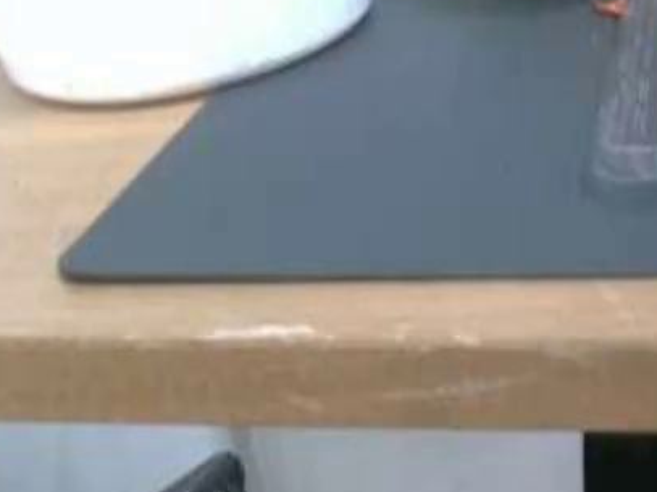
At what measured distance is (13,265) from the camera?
28.5cm

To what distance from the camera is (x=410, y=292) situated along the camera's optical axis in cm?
22.5

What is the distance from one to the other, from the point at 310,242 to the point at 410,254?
0.112ft

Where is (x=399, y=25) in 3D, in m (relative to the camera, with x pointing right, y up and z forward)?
(0.038, 0.085, 0.420)

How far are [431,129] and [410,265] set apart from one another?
0.280 feet

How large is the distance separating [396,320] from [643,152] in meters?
0.09

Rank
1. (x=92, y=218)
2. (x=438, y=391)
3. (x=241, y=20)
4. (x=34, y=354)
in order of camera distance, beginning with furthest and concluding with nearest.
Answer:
1. (x=241, y=20)
2. (x=92, y=218)
3. (x=34, y=354)
4. (x=438, y=391)

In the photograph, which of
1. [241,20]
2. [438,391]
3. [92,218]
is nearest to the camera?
[438,391]

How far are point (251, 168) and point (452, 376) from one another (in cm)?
12.9

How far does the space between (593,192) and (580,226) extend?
0.063ft

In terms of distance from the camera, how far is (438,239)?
243mm

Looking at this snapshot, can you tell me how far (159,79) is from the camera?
0.38 m

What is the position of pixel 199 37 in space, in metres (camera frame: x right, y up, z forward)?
(-0.053, 0.066, 0.372)

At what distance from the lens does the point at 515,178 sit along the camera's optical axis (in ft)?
0.87

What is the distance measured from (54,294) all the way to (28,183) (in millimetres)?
86

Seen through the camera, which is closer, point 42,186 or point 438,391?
point 438,391

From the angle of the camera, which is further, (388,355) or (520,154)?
(520,154)

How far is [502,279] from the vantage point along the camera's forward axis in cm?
22.0

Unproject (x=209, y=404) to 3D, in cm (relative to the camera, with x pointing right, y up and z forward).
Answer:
(-3.3, -3.4, 23.1)

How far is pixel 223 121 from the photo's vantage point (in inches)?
13.79

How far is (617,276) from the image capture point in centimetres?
20.9

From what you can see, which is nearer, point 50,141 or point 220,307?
point 220,307

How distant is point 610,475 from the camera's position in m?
1.12
